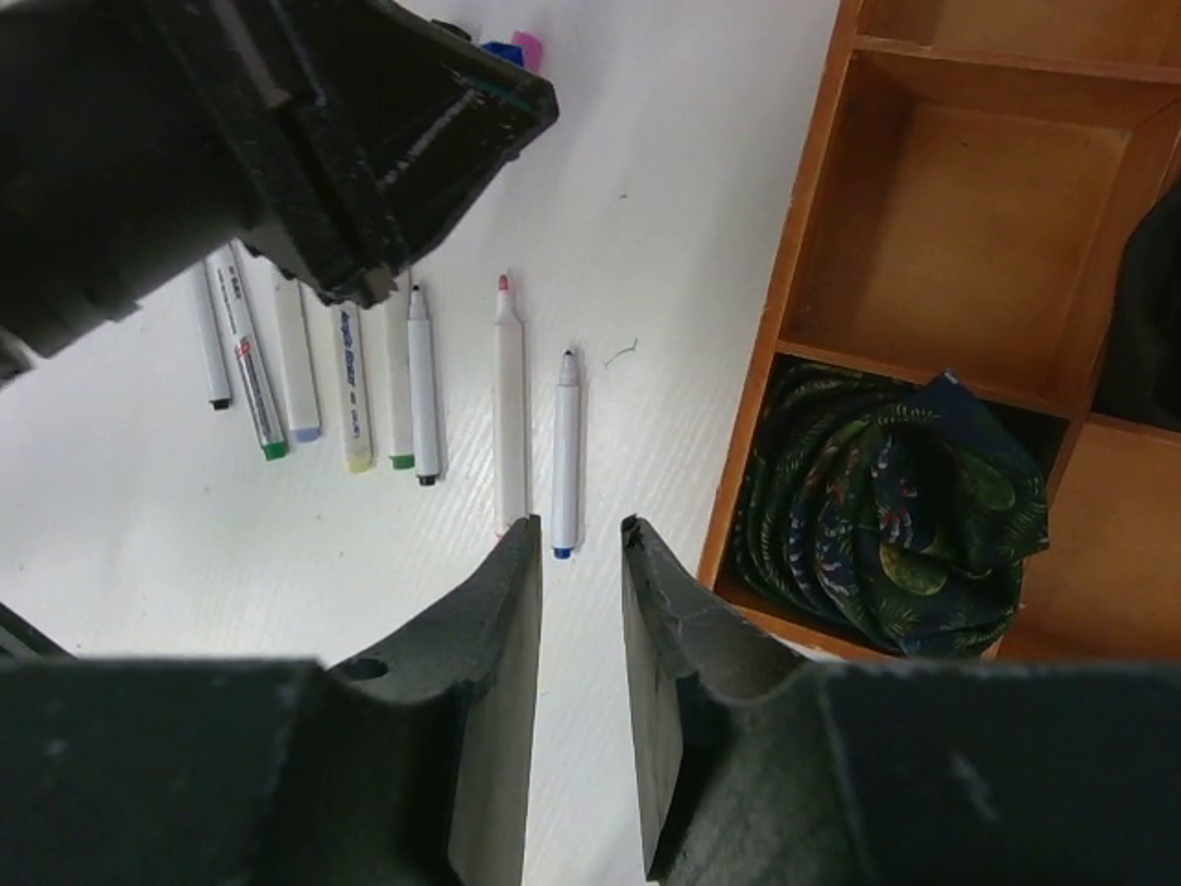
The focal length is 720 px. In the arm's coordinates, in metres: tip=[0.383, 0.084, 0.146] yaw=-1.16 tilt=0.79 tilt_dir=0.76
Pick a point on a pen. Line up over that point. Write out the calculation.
Pen: at (567, 434)
Where the gripper would land: (700, 437)
Gap right in the image ≈ -0.053 m
Gap up in the image ≈ -0.001 m
Image right, in the arm's axes = (cos(yaw), sin(yaw)) = (cos(-1.16), sin(-1.16)) = (0.399, -0.917)
Image up, in the arm's axes = (-sin(yaw), cos(yaw)) = (0.917, 0.399)
Move = gap right × image right + gap up × image up = -0.053 × (0.399, -0.917) + (-0.001) × (0.917, 0.399) = (-0.022, 0.048) m
Goal = tip + move = (0.383, 0.084) + (-0.022, 0.048) = (0.361, 0.132) m
Distance to move = √((-0.022)² + 0.048²) = 0.053 m
Already lined up (within 0.02 m)? 0.053 ≥ 0.02, so no
